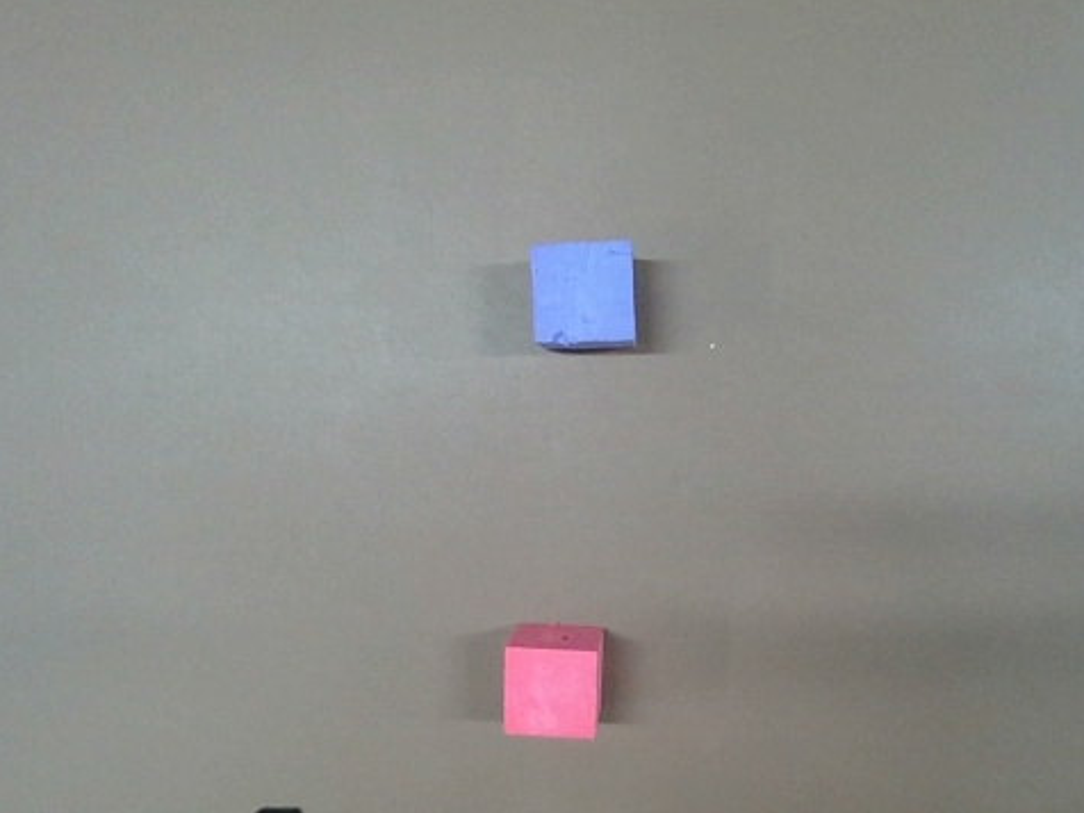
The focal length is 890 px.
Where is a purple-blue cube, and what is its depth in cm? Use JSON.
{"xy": [581, 294], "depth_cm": 53.1}
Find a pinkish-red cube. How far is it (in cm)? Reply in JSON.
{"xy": [554, 679], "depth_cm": 56.6}
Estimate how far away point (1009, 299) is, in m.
0.58
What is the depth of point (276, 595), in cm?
62.1
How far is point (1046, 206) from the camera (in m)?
0.57
